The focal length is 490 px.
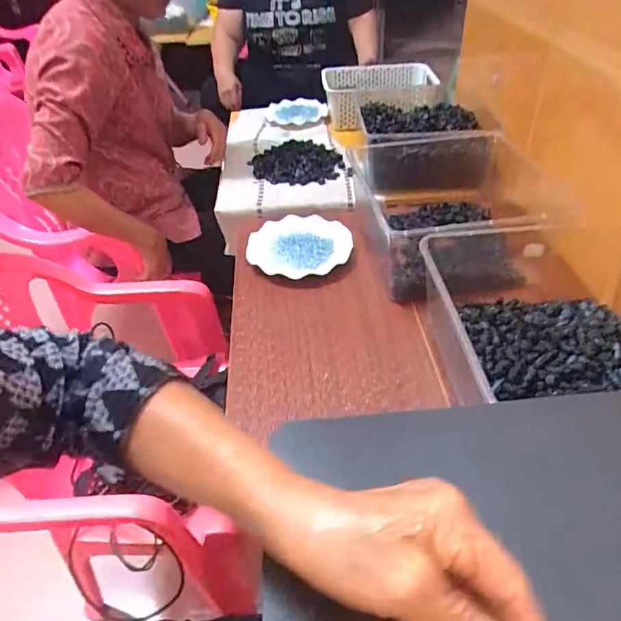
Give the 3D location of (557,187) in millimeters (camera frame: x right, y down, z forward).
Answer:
(538, -269, 1061)

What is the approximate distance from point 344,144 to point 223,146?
0.310m

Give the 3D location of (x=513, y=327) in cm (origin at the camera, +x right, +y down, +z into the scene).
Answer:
(27.2, 2.3, 65.3)

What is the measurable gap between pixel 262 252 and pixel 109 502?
0.463 meters

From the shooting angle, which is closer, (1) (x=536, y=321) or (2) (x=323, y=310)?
(1) (x=536, y=321)

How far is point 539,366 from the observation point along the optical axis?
1.993ft

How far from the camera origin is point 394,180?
1041 mm

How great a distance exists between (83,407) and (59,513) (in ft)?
1.168

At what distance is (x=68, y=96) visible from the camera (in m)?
0.931

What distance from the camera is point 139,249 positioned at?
3.428 feet

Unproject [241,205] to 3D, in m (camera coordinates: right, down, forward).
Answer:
(-0.159, -0.242, 1.122)

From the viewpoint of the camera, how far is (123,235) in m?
1.007

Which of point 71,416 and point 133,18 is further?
point 133,18

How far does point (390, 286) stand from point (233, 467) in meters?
0.570

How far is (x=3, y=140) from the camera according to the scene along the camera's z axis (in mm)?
1221

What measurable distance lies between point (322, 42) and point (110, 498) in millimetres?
1793

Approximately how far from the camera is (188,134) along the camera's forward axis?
1.280 meters

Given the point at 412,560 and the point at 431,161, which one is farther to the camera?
the point at 431,161

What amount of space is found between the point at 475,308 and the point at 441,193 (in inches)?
19.75

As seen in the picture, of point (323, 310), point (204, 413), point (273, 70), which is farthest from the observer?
point (273, 70)

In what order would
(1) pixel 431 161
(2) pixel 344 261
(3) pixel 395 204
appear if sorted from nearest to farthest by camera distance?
(2) pixel 344 261 < (1) pixel 431 161 < (3) pixel 395 204

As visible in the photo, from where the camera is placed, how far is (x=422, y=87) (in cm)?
150.8

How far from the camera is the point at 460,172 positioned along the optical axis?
1.053 m
